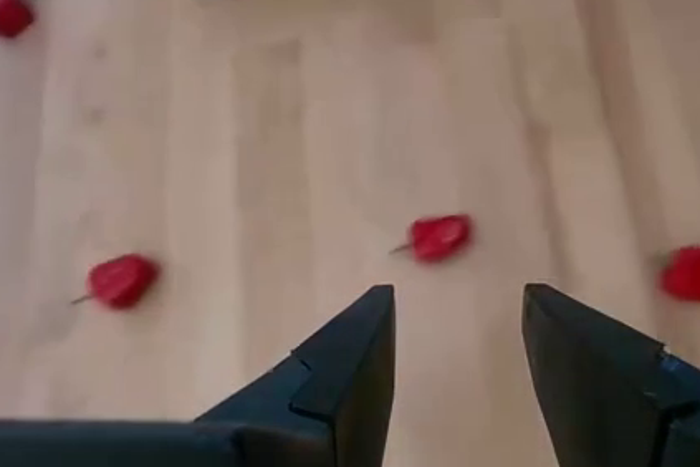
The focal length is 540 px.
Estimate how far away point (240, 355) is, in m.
0.311
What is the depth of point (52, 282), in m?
0.336
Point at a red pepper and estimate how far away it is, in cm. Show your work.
Pixel: (441, 235)
Endpoints: (408, 242), (471, 236)
Span in the image = sqrt((471 - 408)^2 + (242 - 236)^2) = 63 px
Physical span ≈ 3.5 cm
Distance from the camera = focal length * physical span / span in the image = 540 * 3.5 / 63 = 30.0 cm
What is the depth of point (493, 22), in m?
0.353
